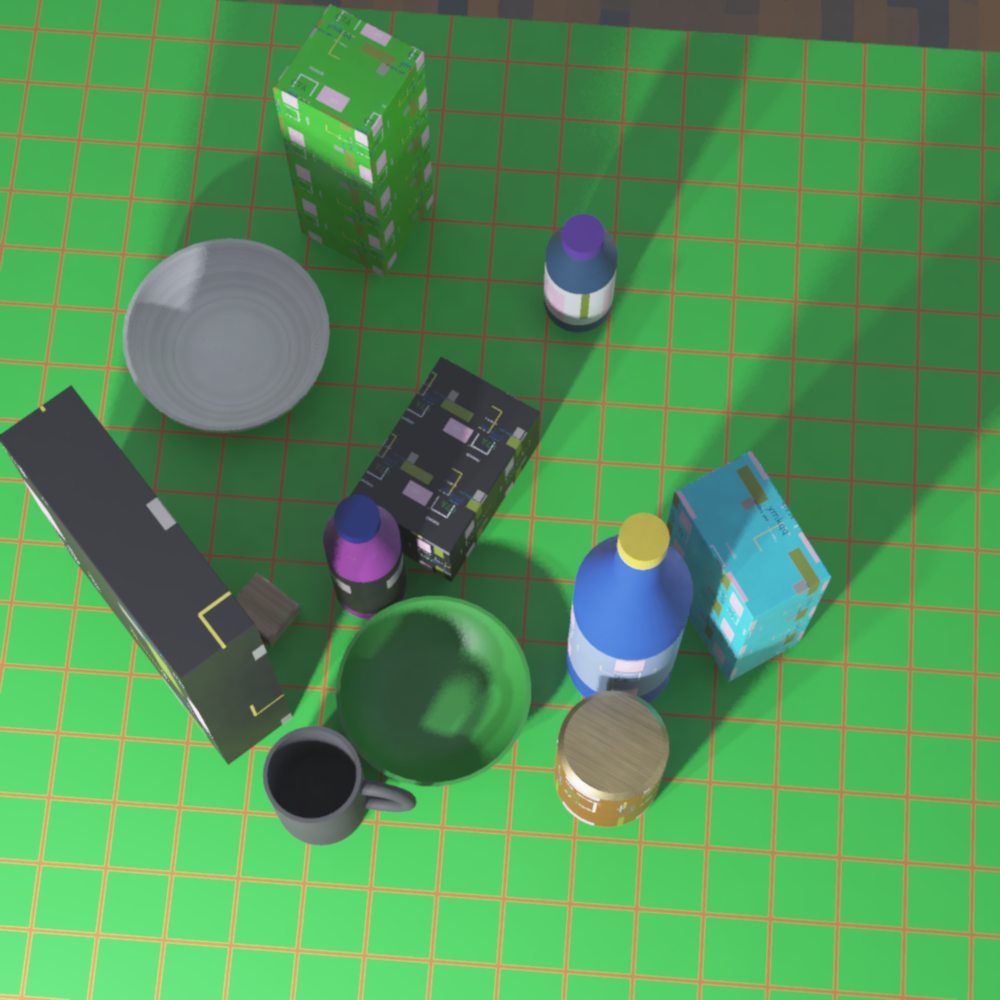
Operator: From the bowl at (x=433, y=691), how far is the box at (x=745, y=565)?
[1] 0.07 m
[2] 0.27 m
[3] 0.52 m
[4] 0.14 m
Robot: 2
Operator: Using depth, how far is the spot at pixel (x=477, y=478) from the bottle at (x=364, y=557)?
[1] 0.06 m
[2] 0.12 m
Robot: 2
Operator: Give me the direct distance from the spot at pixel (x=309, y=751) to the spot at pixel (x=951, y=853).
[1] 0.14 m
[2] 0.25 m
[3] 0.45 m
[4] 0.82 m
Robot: 3
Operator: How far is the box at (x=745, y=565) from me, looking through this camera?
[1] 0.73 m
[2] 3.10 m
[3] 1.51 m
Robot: 3
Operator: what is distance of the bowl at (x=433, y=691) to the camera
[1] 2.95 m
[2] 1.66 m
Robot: 2
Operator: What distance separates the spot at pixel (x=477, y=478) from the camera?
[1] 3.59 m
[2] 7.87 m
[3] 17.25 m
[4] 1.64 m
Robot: 4
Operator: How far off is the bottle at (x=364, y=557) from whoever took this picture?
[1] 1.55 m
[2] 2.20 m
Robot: 1
